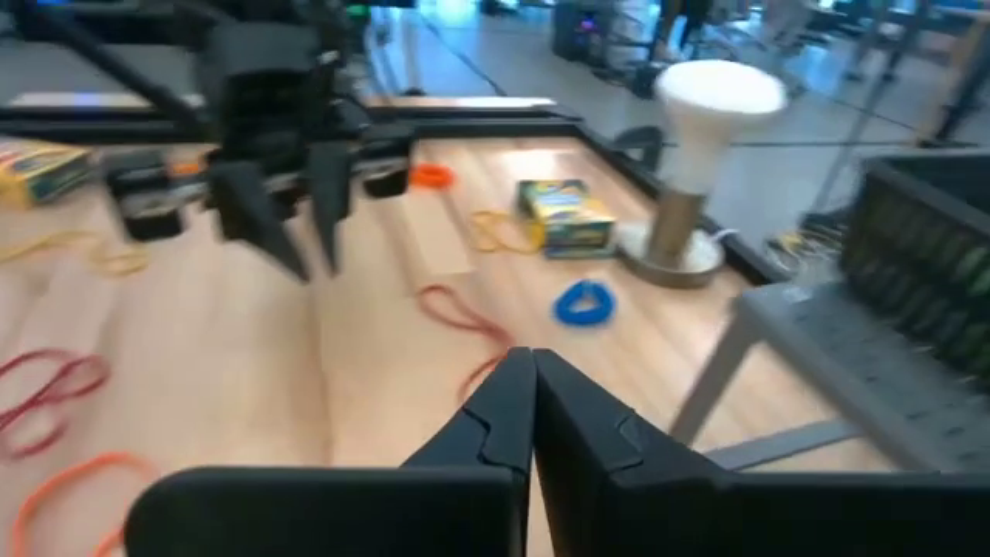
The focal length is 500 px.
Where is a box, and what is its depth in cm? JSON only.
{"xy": [573, 218], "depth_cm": 47.8}
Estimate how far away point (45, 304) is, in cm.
34.7
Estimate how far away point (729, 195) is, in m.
2.70
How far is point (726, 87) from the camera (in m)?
0.37
